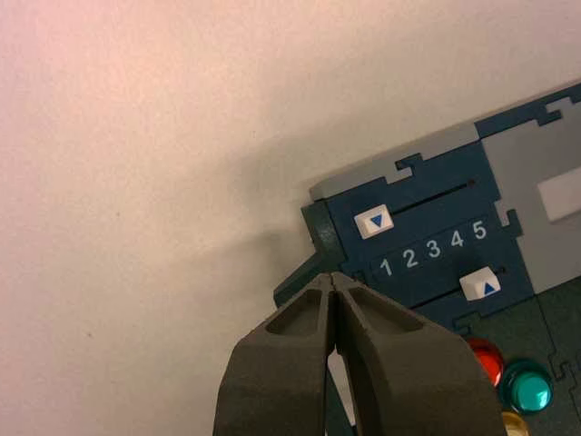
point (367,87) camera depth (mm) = 310
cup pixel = No cup in this image
